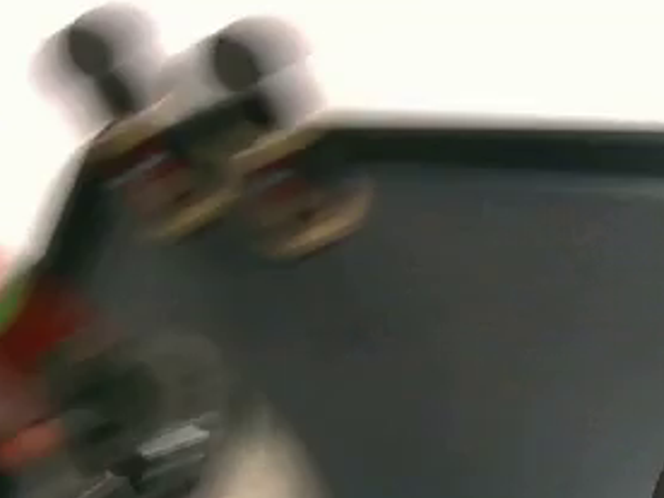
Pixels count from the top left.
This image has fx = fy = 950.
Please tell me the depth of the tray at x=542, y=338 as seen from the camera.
It's roughly 391 millimeters from the lens.
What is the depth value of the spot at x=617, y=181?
Estimated at 423 millimeters.
